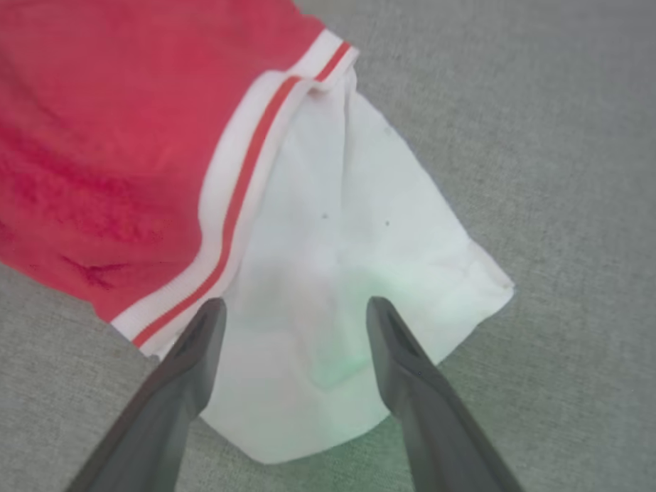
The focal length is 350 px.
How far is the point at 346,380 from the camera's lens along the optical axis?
4.70 inches

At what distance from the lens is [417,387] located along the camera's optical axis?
7.7 cm

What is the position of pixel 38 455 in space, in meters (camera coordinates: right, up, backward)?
(-0.107, -0.079, -0.115)

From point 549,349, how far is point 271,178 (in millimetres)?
127

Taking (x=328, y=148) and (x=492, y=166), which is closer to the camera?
(x=328, y=148)

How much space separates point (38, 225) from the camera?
96mm

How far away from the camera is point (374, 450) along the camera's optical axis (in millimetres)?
131

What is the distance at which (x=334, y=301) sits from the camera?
0.395ft

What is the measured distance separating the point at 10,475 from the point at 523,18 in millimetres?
302

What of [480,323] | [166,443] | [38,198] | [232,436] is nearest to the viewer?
[166,443]

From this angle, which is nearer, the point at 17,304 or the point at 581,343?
the point at 17,304

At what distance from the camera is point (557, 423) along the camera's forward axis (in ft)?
0.467

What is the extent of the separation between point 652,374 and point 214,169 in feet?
0.627

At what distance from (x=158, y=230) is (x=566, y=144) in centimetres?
17.6

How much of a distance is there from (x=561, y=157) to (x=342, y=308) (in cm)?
12.3

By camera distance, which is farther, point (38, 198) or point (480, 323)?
point (480, 323)

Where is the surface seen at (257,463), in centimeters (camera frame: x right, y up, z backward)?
(-2.6, -8.0, -12.5)

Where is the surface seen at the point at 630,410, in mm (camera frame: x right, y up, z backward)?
(121, -66, -149)

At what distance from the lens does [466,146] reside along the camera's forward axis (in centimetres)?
15.7

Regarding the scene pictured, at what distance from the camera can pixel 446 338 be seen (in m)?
0.128

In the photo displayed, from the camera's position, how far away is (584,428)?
0.144 m

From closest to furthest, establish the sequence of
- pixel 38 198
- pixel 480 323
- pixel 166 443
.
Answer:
pixel 166 443 → pixel 38 198 → pixel 480 323
